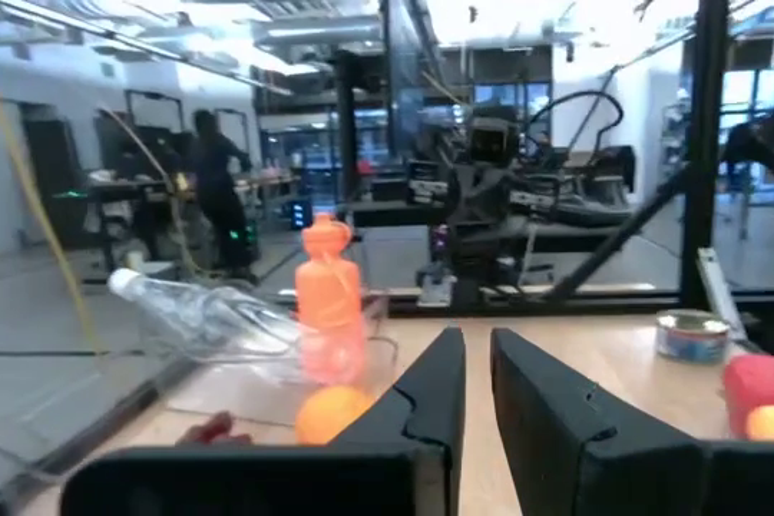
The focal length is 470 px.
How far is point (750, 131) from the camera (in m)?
0.863
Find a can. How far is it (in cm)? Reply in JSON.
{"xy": [693, 331], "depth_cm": 57.5}
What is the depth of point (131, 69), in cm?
499.4
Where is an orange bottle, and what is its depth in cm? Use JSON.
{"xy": [327, 278], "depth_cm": 52.6}
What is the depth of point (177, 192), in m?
4.417
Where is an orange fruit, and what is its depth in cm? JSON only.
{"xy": [336, 403], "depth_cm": 37.1}
